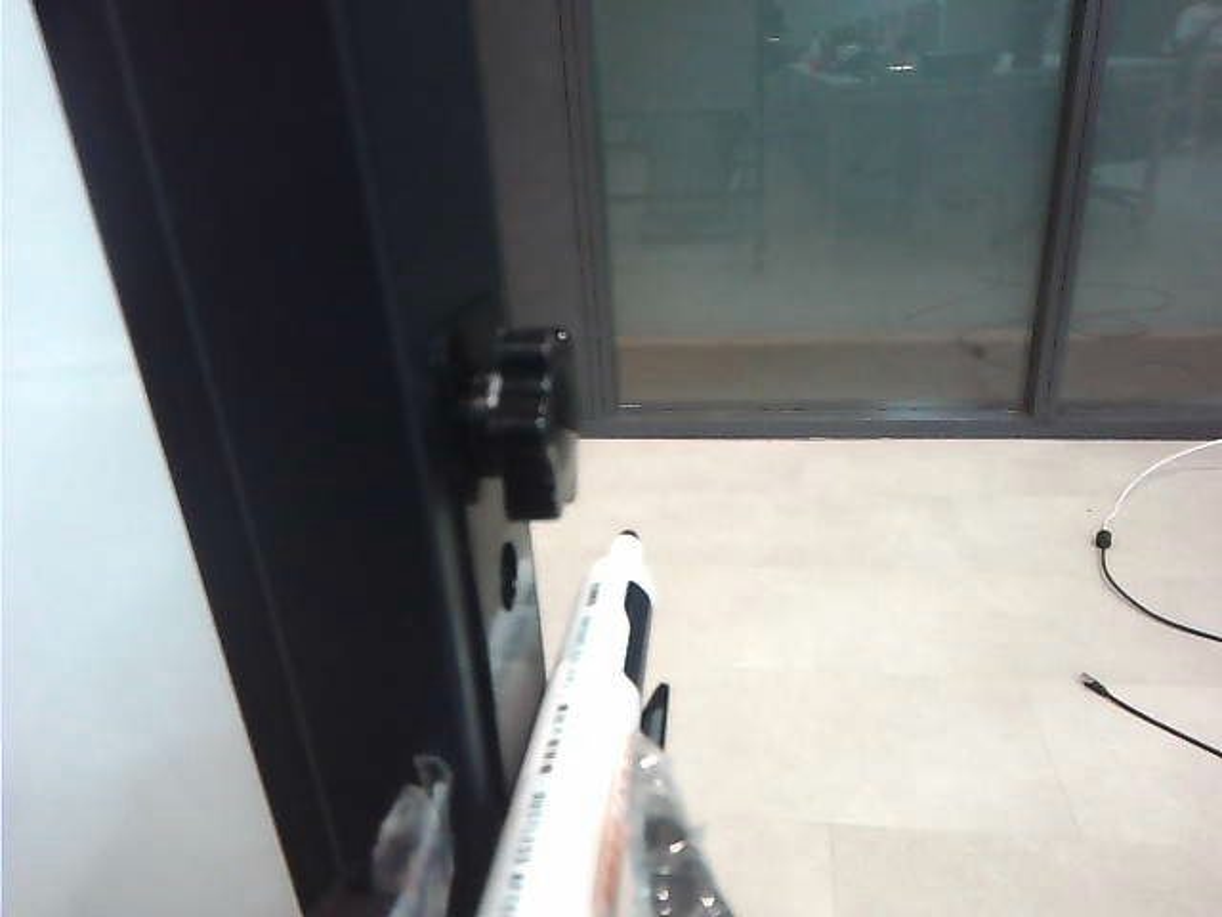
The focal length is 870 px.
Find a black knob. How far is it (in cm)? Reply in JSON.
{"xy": [524, 409], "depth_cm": 9.2}
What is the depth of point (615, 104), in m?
1.83
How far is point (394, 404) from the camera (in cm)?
8.2
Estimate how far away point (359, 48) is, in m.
0.07
